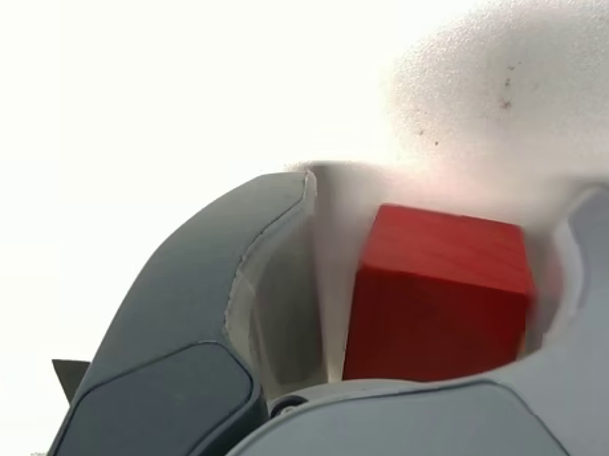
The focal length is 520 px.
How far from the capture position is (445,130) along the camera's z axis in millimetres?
141

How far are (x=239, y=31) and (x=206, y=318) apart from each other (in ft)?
0.315

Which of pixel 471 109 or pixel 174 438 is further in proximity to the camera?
pixel 471 109

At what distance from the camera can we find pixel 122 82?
0.529 feet

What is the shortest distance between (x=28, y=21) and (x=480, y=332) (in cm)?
16.1

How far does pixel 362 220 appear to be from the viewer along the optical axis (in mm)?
158

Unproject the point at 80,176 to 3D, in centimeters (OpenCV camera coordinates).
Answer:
(-7.8, -1.8, 18.0)

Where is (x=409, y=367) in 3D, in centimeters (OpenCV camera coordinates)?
(2.5, 3.4, 12.6)

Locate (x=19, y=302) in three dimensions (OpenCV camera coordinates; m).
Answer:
(-0.117, 0.031, 0.212)

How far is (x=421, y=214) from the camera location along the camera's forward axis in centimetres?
14.8

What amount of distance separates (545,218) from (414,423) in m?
0.105

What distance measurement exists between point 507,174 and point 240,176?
79 millimetres

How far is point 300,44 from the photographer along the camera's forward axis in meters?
0.142

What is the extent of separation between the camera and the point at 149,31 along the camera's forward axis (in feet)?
0.500

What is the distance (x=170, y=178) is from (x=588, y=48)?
0.411 feet

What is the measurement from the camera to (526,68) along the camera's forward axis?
0.130 m

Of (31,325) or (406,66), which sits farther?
(31,325)

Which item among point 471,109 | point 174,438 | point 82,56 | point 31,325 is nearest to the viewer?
point 174,438

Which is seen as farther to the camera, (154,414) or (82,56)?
(82,56)

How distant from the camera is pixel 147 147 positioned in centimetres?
16.8

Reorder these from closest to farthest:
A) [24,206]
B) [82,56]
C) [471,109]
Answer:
[471,109] < [82,56] < [24,206]

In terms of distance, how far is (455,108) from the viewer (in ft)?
0.454

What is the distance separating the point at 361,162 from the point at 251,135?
0.113ft
